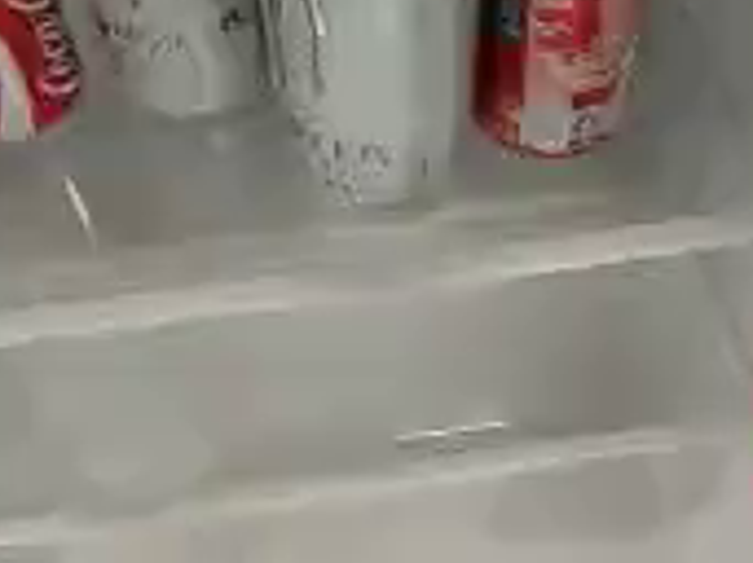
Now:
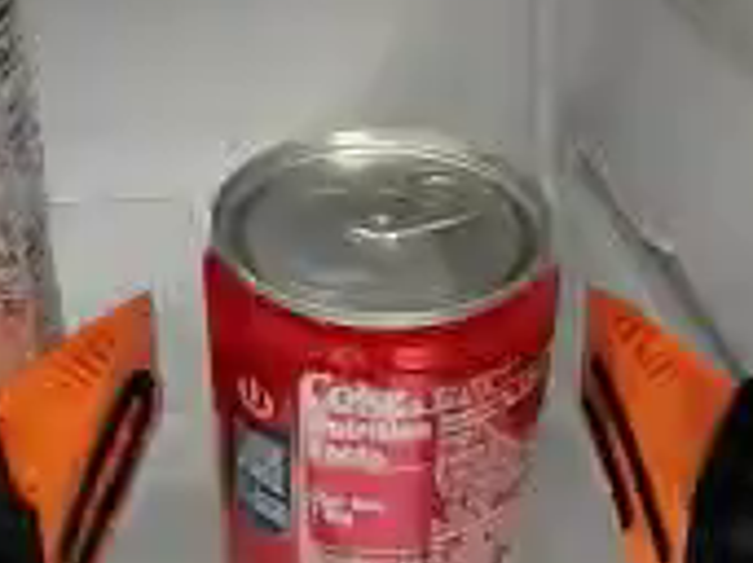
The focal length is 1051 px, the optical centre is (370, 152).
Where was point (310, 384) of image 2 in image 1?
out of view
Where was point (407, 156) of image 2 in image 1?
out of view
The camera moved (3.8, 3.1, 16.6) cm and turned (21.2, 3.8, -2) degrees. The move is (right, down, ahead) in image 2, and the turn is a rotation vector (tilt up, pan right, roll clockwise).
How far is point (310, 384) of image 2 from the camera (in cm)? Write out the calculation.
Same point in image 1: out of view, so can't triangulate
Depth ≈ 15.3 cm
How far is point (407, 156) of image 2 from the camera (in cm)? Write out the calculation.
Same point in image 1: out of view, so can't triangulate
Depth ≈ 18.1 cm
